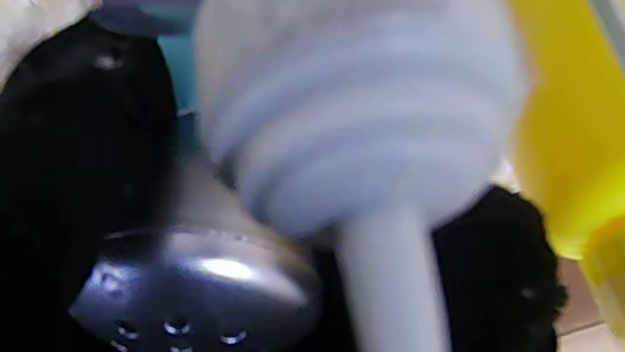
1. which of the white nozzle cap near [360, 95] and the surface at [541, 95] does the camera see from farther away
the surface at [541, 95]
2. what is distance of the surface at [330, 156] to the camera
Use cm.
7.7 cm
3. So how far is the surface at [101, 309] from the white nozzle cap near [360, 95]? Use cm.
4.9 cm
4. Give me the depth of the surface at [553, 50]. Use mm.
97 mm
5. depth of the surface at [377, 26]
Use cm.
7.5 cm
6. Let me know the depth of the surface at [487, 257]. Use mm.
93 mm
